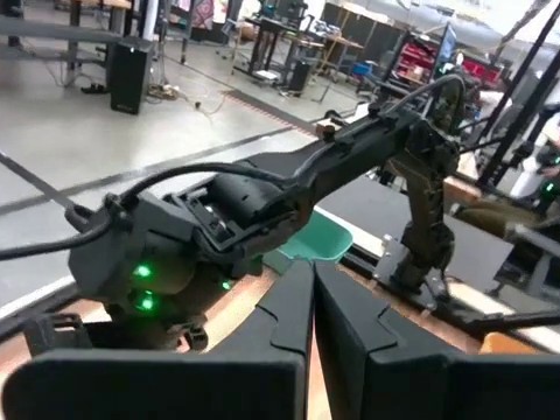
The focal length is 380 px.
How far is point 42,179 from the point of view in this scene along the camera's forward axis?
7.102 feet

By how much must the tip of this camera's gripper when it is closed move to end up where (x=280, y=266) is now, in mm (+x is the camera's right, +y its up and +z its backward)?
(-9, -77, -538)

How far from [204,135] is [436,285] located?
10.264 ft

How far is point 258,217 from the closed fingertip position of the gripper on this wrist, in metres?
0.180

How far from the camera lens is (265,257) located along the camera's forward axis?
0.660 m

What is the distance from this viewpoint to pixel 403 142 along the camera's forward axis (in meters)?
0.373

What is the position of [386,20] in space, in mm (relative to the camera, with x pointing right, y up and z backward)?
(1394, 2474, -4916)

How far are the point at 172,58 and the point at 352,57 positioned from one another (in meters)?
2.654

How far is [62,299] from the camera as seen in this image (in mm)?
455

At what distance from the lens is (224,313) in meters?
0.542

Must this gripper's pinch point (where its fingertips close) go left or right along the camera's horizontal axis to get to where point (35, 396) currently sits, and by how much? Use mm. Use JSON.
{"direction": "left", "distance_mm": 33}

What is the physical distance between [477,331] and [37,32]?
3.641m

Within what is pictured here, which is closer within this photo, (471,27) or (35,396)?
(35,396)

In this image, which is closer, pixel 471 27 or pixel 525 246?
pixel 525 246

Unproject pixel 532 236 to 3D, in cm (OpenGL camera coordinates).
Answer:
(117.4, -12.3, -173.5)

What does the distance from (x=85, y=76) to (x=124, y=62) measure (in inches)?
29.13

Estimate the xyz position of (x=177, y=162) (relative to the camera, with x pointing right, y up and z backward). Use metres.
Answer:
(-0.791, 0.365, -2.931)

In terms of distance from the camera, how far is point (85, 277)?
0.808 feet

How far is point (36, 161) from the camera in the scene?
2305 millimetres

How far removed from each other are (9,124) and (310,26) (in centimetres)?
406.4

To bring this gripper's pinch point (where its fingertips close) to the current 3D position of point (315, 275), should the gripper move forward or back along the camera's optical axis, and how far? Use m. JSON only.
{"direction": "back", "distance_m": 0.020}

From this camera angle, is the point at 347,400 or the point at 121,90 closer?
the point at 347,400

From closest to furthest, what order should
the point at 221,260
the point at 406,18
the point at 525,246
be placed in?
the point at 221,260 → the point at 525,246 → the point at 406,18

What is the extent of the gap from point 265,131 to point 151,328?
4051mm

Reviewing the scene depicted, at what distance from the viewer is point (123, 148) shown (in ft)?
9.282

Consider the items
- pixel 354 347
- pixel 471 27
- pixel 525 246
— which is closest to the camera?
pixel 354 347

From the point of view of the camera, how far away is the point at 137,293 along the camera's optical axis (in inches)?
10.96
